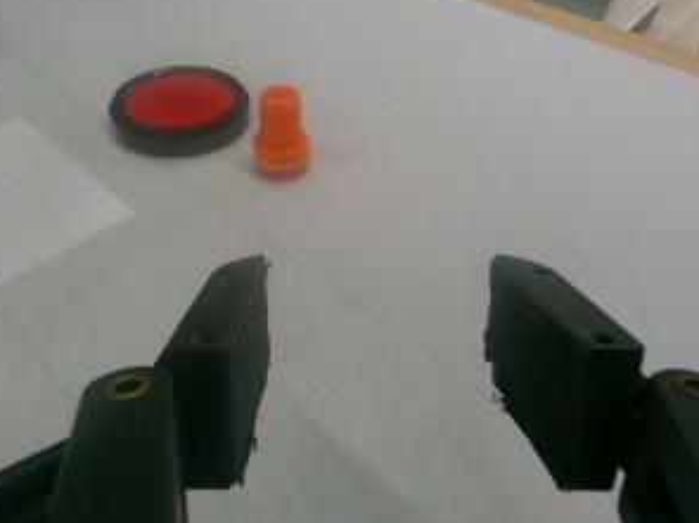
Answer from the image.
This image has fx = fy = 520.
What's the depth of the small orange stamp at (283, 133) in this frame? About 22.6 cm.
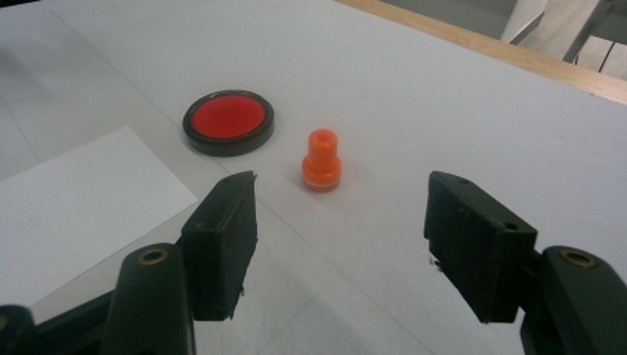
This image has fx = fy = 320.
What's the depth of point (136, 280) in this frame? About 6.1 cm.
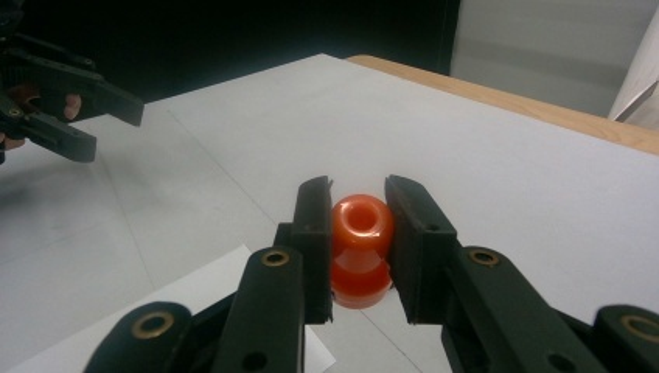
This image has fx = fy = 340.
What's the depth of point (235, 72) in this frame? About 70.1 cm.
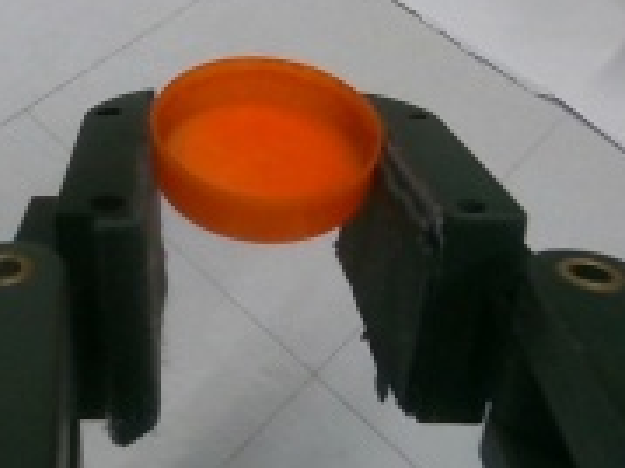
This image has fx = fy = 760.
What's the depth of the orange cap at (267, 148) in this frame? About 10.8 cm.
